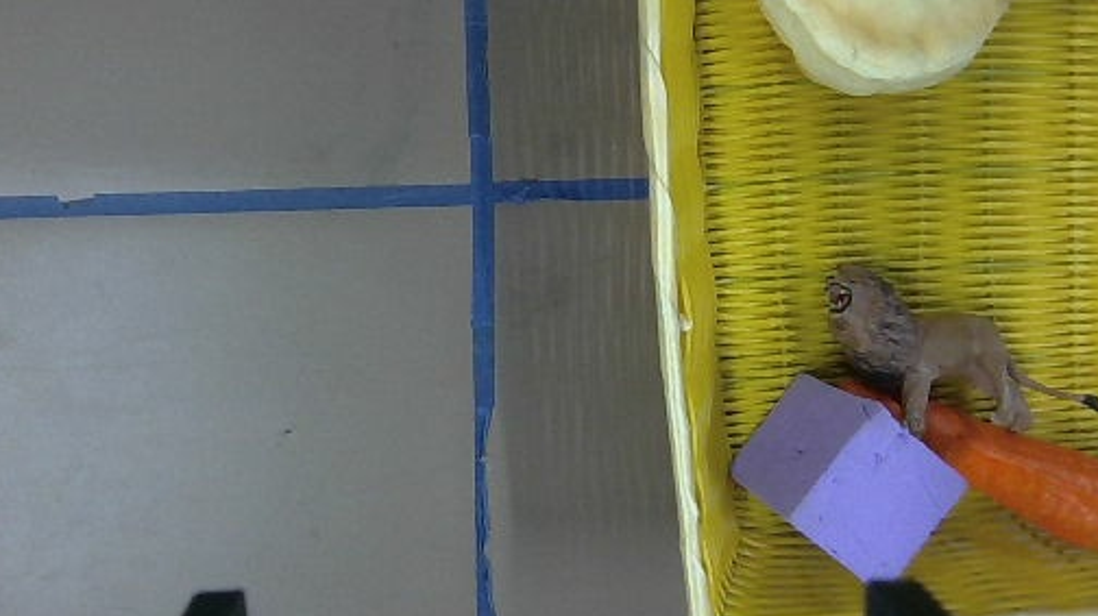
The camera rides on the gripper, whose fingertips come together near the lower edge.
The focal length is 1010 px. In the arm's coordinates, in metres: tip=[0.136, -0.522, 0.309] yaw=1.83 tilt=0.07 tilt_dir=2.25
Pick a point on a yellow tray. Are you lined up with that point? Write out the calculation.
Yellow tray: pixel (1001, 188)
Spot straight below the gripper: (463, 322)
Offset right in the image ~ 0.247 m
Offset up in the image ~ 0.055 m
Image right, in the arm's axes = (cos(yaw), sin(yaw)) = (cos(1.83), sin(1.83)) = (-0.256, 0.967)
Image up, in the arm's axes = (-sin(yaw), cos(yaw)) = (-0.967, -0.256)
Move = offset right * image right + offset up * image up = 0.247 * (-0.256, 0.967) + 0.055 * (-0.967, -0.256) = (-0.116, 0.225) m
Goal = tip + move = (0.136, -0.522) + (-0.116, 0.225) = (0.020, -0.297) m
Length of the move = sqrt((-0.116)**2 + 0.225**2) = 0.253 m
Lined up (within 0.02 m)? 0.253 >= 0.02, so no
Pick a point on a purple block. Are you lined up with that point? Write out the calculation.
Purple block: pixel (831, 460)
Spot straight below the gripper: (463, 322)
Offset right in the image ~ 0.145 m
Offset up in the image ~ -0.051 m
Image right, in the arm's axes = (cos(yaw), sin(yaw)) = (cos(1.83), sin(1.83)) = (-0.256, 0.967)
Image up, in the arm's axes = (-sin(yaw), cos(yaw)) = (-0.967, -0.256)
Move = offset right * image right + offset up * image up = 0.145 * (-0.256, 0.967) + (-0.051) * (-0.967, -0.256) = (0.012, 0.153) m
Goal = tip + move = (0.136, -0.522) + (0.012, 0.153) = (0.148, -0.369) m
Length of the move = sqrt(0.012**2 + 0.153**2) = 0.153 m
Lined up (within 0.02 m)? 0.153 >= 0.02, so no
